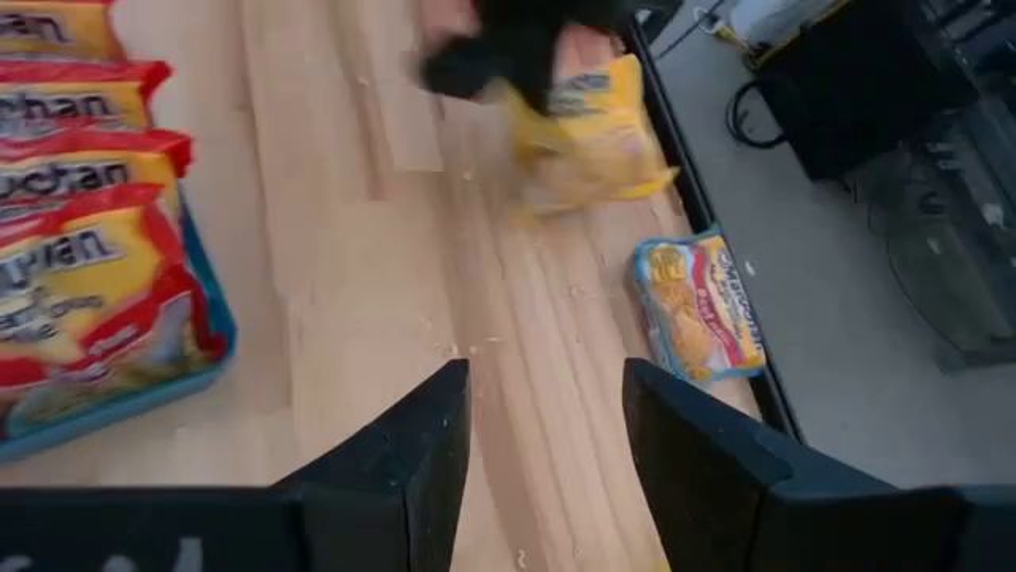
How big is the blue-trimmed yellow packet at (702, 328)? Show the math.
Real size ≈ 12.1 cm
Edges: (683, 240), (714, 378)
Size in pixels = √((714 − 683)² + (378 − 240)²) = 141 px
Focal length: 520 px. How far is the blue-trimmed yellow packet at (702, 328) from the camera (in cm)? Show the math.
Distance = focal length × real size ÷ size in pixels = 520 × 12.1 ÷ 141 = 44.6 cm
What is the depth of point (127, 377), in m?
0.232
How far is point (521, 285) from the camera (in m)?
0.405
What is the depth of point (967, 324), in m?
2.296
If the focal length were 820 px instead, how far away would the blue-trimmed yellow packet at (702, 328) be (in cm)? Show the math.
Distance = focal length × real size ÷ size in pixels = 820 × 12.1 ÷ 141 = 70.4 cm
